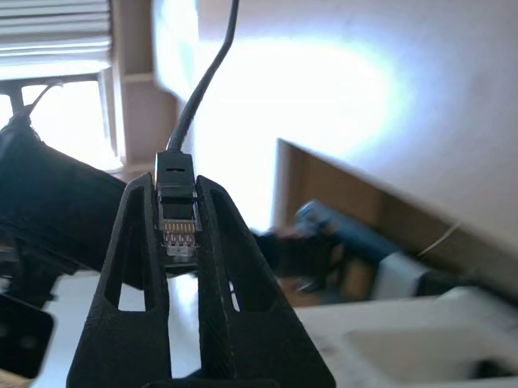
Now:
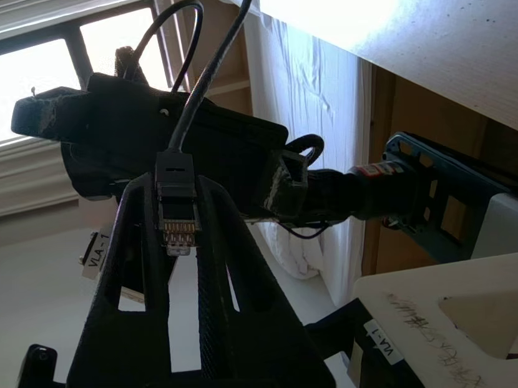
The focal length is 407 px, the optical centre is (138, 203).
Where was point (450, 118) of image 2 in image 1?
[349, 212]
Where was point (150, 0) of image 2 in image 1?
[95, 75]
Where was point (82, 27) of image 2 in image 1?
[23, 88]
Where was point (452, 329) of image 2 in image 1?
[358, 358]
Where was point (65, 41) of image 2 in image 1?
[8, 97]
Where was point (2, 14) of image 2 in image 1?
out of view
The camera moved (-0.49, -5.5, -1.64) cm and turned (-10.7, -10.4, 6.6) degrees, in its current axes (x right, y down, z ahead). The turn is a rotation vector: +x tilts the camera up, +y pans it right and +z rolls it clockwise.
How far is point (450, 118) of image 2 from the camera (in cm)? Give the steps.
Same point in image 1: (349, 212)
Lens distortion: too large to triangulate
Depth by eye ≈ 134.7 cm
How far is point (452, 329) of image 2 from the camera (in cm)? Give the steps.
Same point in image 1: (358, 358)
Lens distortion: small
Corrected for the turn = (358, 358) rotated by (10.7, 10.4, -6.6) degrees = (465, 258)
Parallax in y = 258 - 329 = -71 px
Pixels from centre = 258 - 203 = 55 px
Depth = (focal length · move down - pixels from centre · move ahead) / parallax = (407 · (-5.5) - 55 · (-1.64)) / (-71) = (-2238.5 - (-90.2)) / (-71) = -2148.3 / (-71) = 30.3 cm
